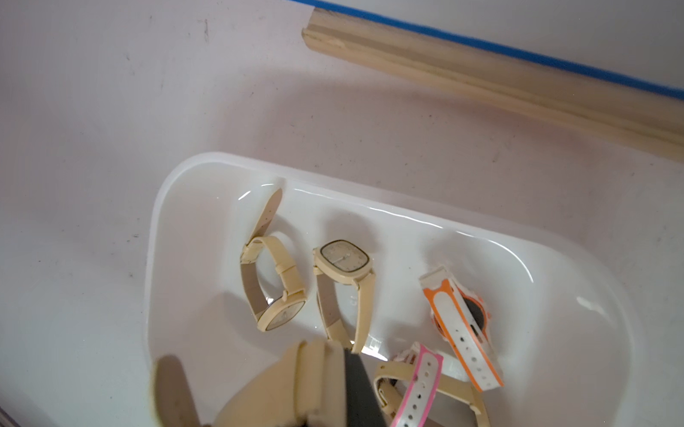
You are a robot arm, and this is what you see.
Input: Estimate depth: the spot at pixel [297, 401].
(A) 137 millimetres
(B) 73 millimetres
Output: B
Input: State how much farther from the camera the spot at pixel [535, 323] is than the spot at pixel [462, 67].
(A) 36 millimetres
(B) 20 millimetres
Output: A
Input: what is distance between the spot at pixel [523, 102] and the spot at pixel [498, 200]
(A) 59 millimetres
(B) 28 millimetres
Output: A
